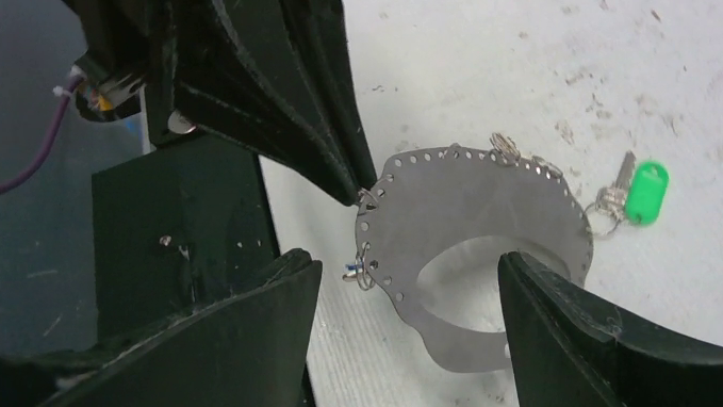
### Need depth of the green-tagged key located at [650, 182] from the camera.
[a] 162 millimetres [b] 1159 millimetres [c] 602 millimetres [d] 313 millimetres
[d]

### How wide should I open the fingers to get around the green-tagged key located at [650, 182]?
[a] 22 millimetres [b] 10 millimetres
[a]

